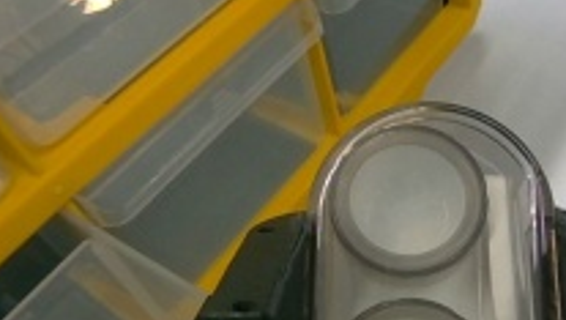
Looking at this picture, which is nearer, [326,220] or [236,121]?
[326,220]

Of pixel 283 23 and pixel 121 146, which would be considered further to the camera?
pixel 283 23

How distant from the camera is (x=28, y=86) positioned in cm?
17.9

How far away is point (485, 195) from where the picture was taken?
82 millimetres

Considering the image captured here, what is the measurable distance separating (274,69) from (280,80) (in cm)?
2.7

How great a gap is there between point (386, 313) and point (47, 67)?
138 mm

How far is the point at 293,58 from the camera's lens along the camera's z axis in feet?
0.783

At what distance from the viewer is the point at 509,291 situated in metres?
0.079

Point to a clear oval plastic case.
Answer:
[430,299]

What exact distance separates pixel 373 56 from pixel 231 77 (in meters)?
0.109

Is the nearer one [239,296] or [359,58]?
[239,296]

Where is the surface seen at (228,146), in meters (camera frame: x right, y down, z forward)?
(-0.021, -0.005, 0.252)

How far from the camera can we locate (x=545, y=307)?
0.261 ft

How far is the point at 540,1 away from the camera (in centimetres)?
37.5

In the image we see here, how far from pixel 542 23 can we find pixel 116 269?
29.3 centimetres

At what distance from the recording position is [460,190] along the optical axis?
0.083 m

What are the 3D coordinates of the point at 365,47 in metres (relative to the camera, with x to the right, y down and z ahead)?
(0.042, -0.056, 0.299)

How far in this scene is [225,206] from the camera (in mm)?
262
